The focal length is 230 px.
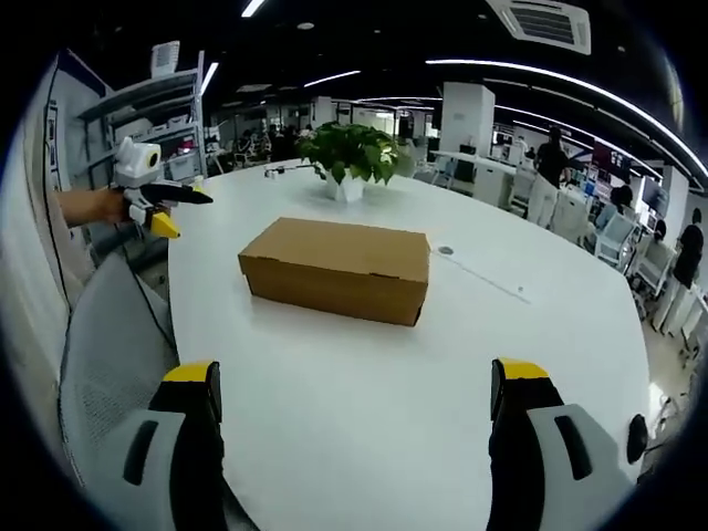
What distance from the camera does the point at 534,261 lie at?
516mm

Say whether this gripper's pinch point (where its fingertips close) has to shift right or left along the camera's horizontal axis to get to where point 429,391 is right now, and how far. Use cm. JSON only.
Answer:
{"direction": "right", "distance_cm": 8.3}

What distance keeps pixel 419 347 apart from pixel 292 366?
0.592 feet

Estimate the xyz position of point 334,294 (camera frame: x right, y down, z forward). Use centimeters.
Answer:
(-3.1, 4.9, 34.3)

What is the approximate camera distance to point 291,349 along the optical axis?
30.7cm

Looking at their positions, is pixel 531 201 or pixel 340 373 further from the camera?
pixel 531 201

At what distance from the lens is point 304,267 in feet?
1.067

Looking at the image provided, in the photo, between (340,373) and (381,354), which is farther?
(381,354)

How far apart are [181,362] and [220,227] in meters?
0.508

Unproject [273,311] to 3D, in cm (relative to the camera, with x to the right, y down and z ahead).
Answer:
(-13.6, 8.4, 36.8)

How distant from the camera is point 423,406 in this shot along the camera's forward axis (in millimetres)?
235

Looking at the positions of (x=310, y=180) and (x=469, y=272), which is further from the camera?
(x=310, y=180)

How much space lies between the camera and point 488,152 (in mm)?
4555

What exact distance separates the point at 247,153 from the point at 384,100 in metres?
3.967

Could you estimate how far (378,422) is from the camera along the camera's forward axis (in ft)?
0.723

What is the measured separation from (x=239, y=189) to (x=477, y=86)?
18.000 ft

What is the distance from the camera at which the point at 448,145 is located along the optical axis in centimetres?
479.2

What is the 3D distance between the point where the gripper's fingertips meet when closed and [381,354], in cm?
19.3

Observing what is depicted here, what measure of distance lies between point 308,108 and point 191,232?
266.59 inches

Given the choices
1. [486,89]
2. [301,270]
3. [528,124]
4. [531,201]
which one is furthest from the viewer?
[528,124]

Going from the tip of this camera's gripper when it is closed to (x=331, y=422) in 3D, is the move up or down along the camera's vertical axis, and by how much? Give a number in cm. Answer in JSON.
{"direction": "down", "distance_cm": 12.8}

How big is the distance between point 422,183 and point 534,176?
84.55 inches

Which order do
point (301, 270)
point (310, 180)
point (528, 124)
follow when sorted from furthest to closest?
point (528, 124), point (310, 180), point (301, 270)

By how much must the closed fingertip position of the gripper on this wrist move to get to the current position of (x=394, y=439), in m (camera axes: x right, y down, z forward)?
(0.032, 0.143, 0.073)

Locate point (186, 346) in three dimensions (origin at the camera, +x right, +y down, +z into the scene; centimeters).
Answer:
(-27.0, 13.6, 28.2)

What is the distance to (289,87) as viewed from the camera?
512.2cm

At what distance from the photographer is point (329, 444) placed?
7.70 inches
